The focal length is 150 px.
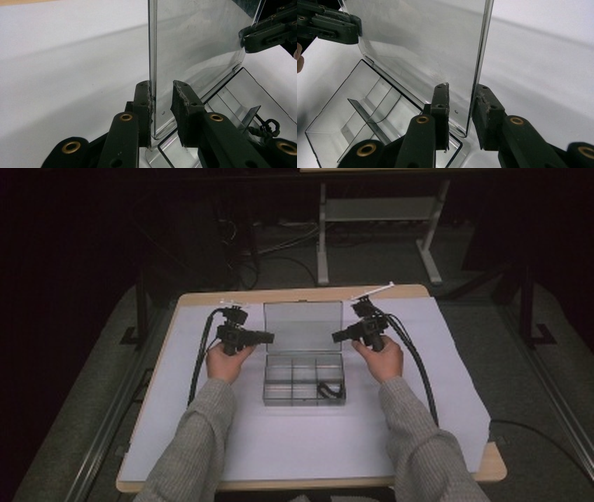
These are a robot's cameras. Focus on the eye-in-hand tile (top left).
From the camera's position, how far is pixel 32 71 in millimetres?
158

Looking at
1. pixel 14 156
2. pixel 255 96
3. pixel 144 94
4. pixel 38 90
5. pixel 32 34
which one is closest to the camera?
pixel 144 94

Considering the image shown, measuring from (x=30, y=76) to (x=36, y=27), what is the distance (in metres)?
0.07

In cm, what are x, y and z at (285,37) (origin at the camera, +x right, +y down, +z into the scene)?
(15.3, -5.2, 16.8)

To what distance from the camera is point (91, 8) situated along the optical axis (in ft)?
0.76

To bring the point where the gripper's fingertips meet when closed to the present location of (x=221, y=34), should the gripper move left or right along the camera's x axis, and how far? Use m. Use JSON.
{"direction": "right", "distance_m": 0.065}

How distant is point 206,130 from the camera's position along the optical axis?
6.5cm

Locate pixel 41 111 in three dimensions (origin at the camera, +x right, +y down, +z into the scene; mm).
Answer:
(-103, 26, 145)

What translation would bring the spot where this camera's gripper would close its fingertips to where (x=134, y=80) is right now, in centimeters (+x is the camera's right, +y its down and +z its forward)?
(-2.8, -1.3, 8.5)

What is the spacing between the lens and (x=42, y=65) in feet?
0.54

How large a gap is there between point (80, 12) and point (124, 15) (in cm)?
6.8

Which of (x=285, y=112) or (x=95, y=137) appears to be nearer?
(x=95, y=137)

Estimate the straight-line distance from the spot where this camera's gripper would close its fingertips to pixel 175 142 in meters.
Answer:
0.09

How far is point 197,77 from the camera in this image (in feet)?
0.47

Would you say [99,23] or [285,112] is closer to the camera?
[99,23]

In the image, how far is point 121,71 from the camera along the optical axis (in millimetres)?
198

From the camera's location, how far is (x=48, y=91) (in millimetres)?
155

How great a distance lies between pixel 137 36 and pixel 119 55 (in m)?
0.05

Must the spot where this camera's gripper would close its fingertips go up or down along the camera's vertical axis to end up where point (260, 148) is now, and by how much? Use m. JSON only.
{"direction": "down", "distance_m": 0.017}

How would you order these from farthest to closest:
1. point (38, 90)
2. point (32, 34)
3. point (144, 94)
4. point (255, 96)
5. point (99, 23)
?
1. point (255, 96)
2. point (99, 23)
3. point (32, 34)
4. point (38, 90)
5. point (144, 94)

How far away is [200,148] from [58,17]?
0.749ft

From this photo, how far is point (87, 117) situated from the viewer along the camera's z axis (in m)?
0.16

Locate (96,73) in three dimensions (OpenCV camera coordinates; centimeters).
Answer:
(-6.3, -1.2, 18.4)

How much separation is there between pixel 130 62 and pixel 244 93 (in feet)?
0.68

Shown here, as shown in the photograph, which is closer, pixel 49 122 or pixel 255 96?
pixel 49 122

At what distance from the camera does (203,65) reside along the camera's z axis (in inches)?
5.66

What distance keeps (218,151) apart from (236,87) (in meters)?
0.25
